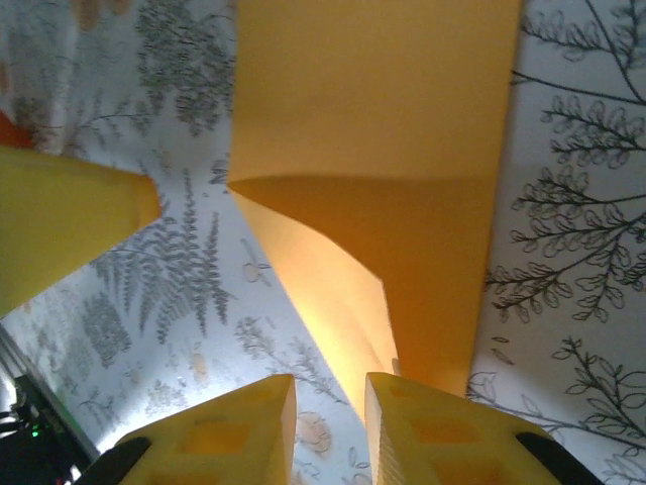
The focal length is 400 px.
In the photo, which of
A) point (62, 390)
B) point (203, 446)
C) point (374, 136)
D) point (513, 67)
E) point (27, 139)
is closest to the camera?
point (203, 446)

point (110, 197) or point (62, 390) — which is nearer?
point (110, 197)

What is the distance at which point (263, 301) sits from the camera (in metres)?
0.156

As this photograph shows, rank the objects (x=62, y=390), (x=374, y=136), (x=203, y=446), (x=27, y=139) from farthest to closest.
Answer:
(x=62, y=390)
(x=27, y=139)
(x=374, y=136)
(x=203, y=446)

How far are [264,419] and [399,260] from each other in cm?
6.1

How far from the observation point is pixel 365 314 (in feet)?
0.405

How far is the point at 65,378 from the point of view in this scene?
34.0cm

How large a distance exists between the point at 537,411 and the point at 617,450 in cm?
1.6

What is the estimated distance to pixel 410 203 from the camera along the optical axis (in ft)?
0.359

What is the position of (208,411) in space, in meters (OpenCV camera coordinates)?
(-0.022, 0.031, 0.072)

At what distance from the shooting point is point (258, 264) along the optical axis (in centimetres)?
15.5

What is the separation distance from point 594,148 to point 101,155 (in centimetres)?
24.1

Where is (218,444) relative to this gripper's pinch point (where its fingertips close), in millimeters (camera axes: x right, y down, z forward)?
(-21, 1, -22)

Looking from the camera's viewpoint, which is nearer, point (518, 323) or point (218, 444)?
point (218, 444)

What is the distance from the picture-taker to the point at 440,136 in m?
0.102

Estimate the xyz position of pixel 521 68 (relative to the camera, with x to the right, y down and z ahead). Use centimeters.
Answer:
(4.4, -3.9, 8.8)

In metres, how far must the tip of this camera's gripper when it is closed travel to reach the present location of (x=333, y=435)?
0.061

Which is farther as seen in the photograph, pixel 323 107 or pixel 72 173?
pixel 323 107

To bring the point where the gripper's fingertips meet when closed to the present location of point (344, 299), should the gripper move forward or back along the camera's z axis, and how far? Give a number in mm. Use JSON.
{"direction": "forward", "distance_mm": 35}

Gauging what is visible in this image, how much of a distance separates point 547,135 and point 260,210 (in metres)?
0.096

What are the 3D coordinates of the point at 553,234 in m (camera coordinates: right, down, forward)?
(0.052, -0.002, 0.089)

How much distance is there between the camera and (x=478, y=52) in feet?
0.306

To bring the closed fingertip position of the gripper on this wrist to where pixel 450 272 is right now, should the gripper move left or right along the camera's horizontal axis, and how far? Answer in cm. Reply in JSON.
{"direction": "right", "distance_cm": 3.2}

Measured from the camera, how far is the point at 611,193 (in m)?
0.081

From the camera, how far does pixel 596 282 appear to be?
0.280ft

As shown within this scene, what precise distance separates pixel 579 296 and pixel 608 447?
0.115 feet

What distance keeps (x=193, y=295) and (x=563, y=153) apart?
161mm
